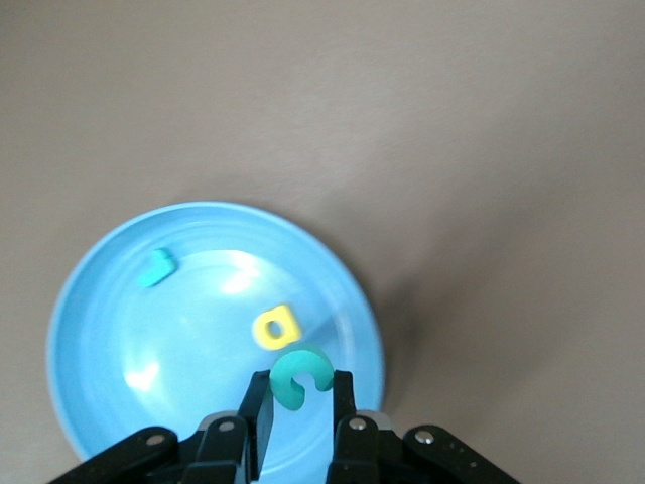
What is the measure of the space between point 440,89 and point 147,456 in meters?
0.23

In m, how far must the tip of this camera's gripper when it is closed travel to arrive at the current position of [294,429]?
0.10

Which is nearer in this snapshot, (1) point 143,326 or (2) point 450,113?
(2) point 450,113

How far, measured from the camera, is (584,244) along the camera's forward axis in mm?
229

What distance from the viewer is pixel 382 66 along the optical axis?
0.749 ft

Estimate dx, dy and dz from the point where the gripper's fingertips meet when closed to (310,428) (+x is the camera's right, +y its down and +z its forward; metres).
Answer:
(0.001, 0.051, 0.078)

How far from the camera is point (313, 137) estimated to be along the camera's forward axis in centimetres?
23.4

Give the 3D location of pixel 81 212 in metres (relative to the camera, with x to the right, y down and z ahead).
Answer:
(-0.157, -0.022, 0.248)

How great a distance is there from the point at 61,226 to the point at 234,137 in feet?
0.42

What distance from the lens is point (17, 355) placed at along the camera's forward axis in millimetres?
259

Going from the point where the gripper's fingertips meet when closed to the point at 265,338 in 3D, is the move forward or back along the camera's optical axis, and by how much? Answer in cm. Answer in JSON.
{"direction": "forward", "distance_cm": 7.3}

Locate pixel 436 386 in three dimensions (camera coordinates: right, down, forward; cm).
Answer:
(6.9, 8.7, 24.2)

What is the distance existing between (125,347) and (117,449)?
0.16 metres

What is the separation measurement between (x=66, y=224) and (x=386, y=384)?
229mm

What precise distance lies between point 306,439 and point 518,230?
18.1 cm

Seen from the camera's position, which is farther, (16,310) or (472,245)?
(16,310)

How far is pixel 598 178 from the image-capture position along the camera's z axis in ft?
0.74

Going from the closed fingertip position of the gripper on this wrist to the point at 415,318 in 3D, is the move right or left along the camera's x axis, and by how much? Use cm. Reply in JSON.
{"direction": "right", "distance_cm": 6.6}

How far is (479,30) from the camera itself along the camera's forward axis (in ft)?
0.73

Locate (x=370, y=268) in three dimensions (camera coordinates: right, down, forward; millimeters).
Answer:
(27, 14, 238)

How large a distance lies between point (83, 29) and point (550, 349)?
1.137 feet

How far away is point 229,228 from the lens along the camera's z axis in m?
0.23

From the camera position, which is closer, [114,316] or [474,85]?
[474,85]

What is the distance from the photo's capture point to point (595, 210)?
22.7 centimetres

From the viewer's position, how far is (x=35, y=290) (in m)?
0.26
